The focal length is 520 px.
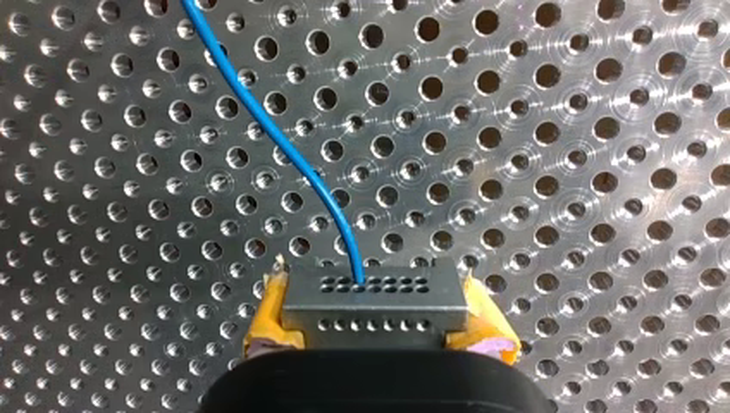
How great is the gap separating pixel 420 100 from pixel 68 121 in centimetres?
14.7

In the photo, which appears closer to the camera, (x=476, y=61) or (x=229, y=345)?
(x=476, y=61)

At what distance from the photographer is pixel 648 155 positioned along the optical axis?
0.186 meters

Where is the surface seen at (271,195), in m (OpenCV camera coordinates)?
(-0.040, -0.011, 0.214)

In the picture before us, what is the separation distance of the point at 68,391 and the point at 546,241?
24.8 centimetres

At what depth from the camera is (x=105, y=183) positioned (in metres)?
0.224

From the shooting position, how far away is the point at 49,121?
22.0 cm

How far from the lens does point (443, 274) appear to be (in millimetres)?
133

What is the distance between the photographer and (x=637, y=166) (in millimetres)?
188

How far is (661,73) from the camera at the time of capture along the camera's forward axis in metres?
0.177

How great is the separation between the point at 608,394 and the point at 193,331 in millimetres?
187

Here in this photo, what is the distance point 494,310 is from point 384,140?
9.3cm

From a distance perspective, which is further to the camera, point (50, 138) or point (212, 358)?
point (212, 358)

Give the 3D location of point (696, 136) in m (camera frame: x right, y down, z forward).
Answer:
(0.115, -0.029, 0.181)

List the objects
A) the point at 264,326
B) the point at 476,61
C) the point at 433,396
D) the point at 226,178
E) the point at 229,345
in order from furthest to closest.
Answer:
the point at 229,345
the point at 226,178
the point at 476,61
the point at 264,326
the point at 433,396

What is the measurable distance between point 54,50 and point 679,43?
23.3cm

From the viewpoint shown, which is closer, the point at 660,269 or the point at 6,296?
the point at 660,269

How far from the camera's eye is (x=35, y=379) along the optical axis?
0.270 meters

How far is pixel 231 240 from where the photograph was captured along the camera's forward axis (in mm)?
224

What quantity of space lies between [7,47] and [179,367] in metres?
0.158

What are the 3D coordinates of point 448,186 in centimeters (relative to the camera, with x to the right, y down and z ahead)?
(3.2, -1.3, 20.1)

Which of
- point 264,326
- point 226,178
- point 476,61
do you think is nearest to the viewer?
point 264,326

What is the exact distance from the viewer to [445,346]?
0.123 m
